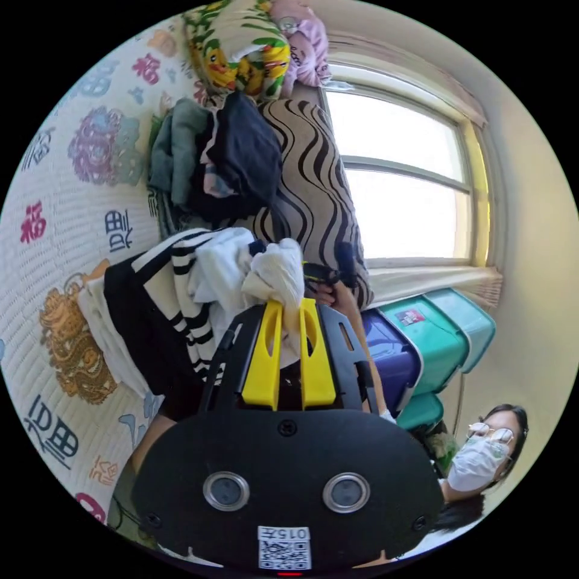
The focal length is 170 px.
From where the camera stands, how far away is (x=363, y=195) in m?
0.895

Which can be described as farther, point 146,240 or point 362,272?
point 362,272

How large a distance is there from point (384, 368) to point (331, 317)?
45.4 centimetres

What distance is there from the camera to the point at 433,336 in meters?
0.469

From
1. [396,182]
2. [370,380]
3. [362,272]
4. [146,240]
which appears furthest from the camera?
[396,182]

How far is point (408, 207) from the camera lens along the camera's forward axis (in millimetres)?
899

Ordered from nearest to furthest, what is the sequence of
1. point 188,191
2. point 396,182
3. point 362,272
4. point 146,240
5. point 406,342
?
point 146,240, point 188,191, point 406,342, point 362,272, point 396,182

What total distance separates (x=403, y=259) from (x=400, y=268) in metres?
0.101

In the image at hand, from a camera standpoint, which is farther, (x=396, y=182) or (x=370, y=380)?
(x=396, y=182)

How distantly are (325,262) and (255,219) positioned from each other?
11.42 inches

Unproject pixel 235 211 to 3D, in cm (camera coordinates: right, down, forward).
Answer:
(-15.1, -22.6, 41.2)

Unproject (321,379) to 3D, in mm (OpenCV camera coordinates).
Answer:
(13, 36, 67)

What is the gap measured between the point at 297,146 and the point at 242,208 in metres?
0.336

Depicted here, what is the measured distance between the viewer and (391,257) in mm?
951

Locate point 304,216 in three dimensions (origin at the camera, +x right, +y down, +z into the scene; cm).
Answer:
(4.4, -27.3, 54.9)

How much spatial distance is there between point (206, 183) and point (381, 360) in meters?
0.635

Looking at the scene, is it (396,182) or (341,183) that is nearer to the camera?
(341,183)

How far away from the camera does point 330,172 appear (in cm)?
51.8

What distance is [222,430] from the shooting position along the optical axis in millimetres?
43

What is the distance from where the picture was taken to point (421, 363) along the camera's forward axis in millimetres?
383

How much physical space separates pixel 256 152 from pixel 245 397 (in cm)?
43.1

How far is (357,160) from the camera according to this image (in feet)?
2.603

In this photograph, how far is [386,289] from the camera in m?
0.764
